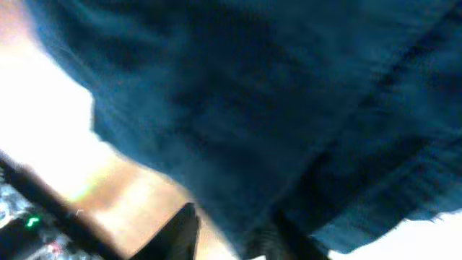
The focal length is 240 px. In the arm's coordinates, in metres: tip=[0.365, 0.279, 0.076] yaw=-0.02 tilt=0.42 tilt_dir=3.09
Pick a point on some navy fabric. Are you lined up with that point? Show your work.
Navy fabric: at (274, 94)
Spot straight below the gripper: (255, 171)
Gap right in the picture ≈ 0.001 m
Gap up in the picture ≈ 0.037 m
Picture right, in the arm's axes = (cos(yaw), sin(yaw)) = (cos(-0.02), sin(-0.02)) = (1.000, -0.020)
Picture up, in the arm's axes = (-sin(yaw), cos(yaw)) = (0.020, 1.000)
Move = gap right * picture right + gap up * picture up = 0.001 * (1.000, -0.020) + 0.037 * (0.020, 1.000) = (0.002, 0.037) m
Target = tip + move = (0.365, 0.279) + (0.002, 0.037) = (0.367, 0.316) m
Distance to move = sqrt(0.002^2 + 0.037^2) = 0.037 m
Lined up (within 0.02 m)? 0.037 >= 0.02, so no
